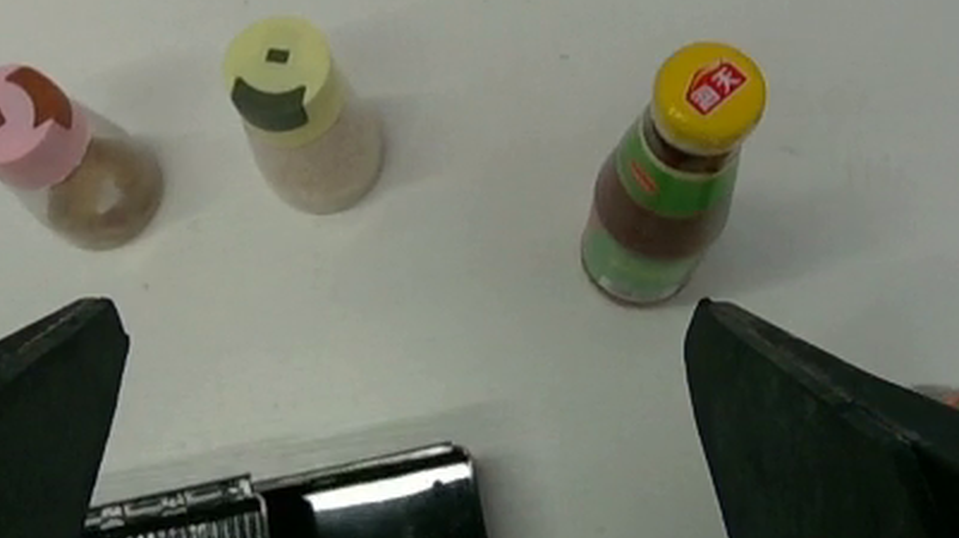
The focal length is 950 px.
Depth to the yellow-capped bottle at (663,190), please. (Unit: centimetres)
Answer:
32.0 cm.
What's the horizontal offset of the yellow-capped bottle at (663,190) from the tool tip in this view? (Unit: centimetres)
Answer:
8.9 cm to the right.
